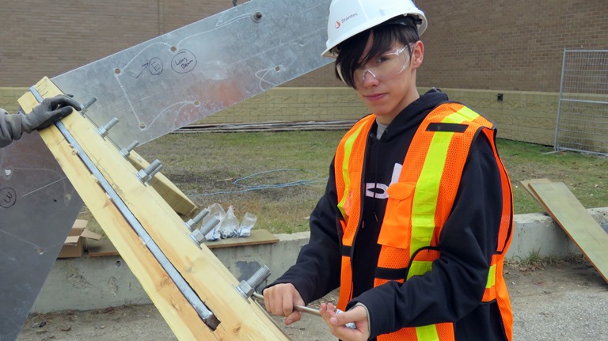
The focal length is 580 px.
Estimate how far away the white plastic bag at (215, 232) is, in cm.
530.9
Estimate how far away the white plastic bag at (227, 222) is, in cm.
528.9
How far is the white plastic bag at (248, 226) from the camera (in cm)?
536.3
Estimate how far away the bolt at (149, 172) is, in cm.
240.0
